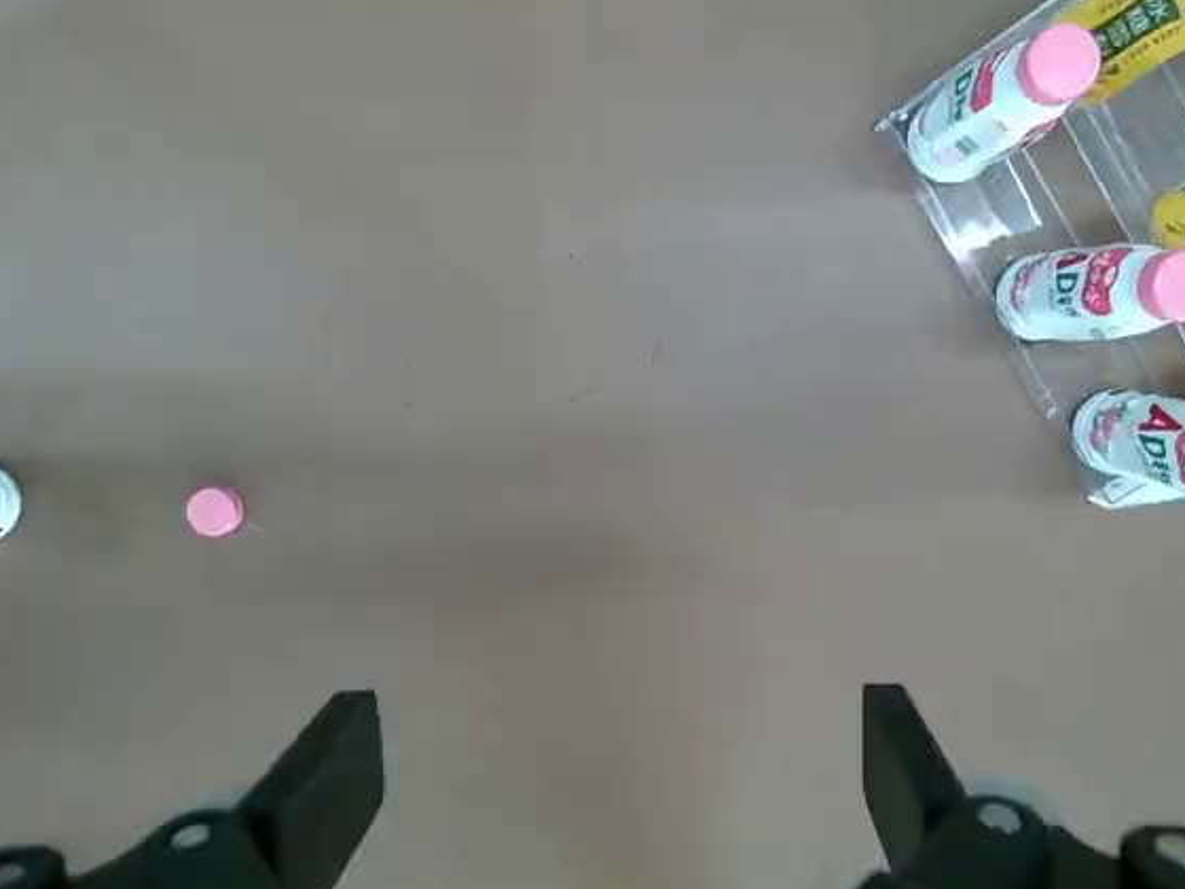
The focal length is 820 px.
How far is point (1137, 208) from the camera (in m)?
0.627
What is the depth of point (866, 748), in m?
0.136
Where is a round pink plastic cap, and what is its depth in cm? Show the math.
Location: (216, 506)
Edges: (187, 511), (242, 511)
Apparent span = 242 - 187 = 55 px
Actual span ≈ 4.5 cm
Distance from the camera = focal length * actual span / apparent span = 820 * 4.5 / 55 = 67.1 cm
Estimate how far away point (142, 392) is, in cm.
65.0
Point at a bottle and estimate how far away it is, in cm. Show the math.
Location: (1012, 94)
Edges: (978, 60), (1027, 139)
Apparent span = sqrt((1027 - 978)^2 + (139 - 60)^2) = 93 px
Actual span ≈ 5.7 cm
Distance from the camera = focal length * actual span / apparent span = 820 * 5.7 / 93 = 50.3 cm
